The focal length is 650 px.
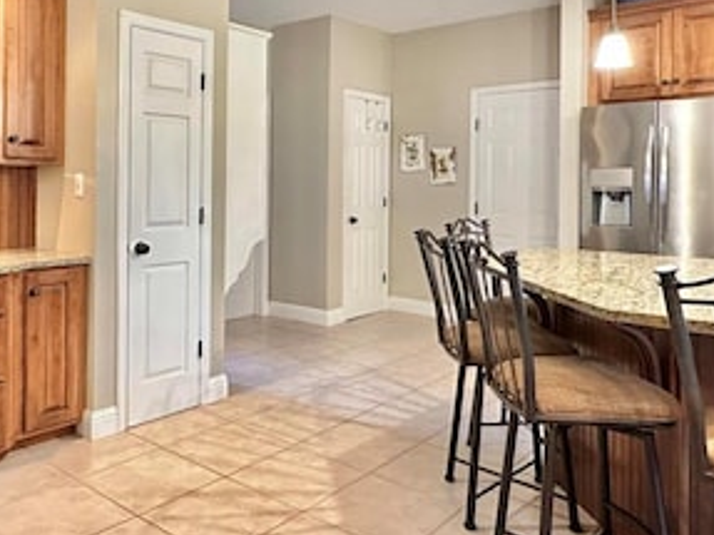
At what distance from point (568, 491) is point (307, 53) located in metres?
4.33

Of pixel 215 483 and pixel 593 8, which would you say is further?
pixel 593 8

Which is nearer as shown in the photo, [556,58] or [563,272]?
[563,272]

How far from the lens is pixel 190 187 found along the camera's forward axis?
3420 mm

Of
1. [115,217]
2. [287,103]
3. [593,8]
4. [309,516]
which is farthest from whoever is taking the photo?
[287,103]

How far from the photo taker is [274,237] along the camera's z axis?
614cm

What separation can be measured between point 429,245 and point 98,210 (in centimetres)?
161

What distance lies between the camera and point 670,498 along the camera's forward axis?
2091 mm

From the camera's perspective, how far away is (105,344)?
10.4ft

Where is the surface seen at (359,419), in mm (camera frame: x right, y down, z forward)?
(-12, 764, 3566)

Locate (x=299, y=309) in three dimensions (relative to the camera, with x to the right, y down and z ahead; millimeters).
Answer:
(-555, 341, 6007)

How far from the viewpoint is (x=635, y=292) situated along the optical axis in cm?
209

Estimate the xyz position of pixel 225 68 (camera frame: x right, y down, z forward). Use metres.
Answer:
(-0.76, -1.14, 3.52)

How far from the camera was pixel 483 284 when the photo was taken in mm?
2180

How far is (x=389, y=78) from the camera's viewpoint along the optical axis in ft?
20.5

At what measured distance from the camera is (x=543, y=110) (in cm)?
542

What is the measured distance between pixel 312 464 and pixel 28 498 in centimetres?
116

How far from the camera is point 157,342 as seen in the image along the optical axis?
3381 millimetres

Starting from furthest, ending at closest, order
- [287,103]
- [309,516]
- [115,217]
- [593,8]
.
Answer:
1. [287,103]
2. [593,8]
3. [115,217]
4. [309,516]

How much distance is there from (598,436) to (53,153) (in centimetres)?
270

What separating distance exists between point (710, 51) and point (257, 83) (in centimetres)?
308

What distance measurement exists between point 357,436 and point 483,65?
368cm

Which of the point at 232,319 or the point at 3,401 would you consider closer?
the point at 3,401
